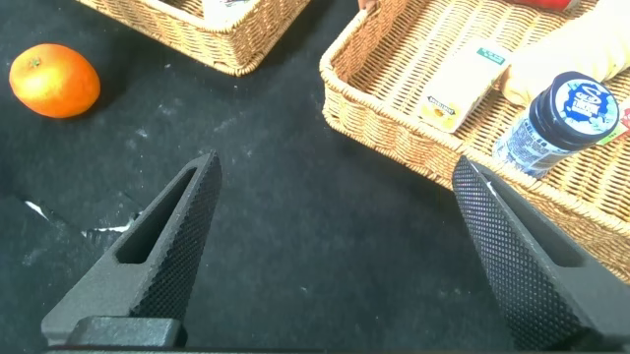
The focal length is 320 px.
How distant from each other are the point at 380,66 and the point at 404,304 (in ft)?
0.788

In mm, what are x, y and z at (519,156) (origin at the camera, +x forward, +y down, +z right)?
(257, -19, 167)

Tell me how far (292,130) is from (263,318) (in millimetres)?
177

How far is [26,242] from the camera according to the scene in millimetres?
297

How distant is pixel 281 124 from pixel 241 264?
14.3cm

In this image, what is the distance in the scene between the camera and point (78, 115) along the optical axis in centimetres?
35.3

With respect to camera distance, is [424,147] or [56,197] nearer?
[424,147]

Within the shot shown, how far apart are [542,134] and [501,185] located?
160 millimetres

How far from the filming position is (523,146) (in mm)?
246

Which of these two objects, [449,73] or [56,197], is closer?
[449,73]

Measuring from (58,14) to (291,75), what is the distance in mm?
339

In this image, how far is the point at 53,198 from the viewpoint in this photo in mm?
314

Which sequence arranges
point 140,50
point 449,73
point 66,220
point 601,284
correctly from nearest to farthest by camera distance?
point 601,284
point 449,73
point 66,220
point 140,50

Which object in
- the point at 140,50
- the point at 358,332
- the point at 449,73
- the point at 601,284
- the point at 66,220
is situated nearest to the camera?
the point at 601,284

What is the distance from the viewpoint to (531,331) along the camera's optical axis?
80 mm

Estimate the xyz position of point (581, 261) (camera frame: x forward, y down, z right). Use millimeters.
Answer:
(79, 20, 67)

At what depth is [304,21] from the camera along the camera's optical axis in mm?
381

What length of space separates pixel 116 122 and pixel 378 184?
287 millimetres

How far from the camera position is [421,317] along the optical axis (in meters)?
0.250

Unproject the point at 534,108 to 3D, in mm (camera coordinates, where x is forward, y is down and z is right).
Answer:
(226, -51, 158)

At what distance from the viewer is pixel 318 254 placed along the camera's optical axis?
276mm

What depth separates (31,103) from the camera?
316 mm

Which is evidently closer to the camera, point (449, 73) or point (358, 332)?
point (358, 332)
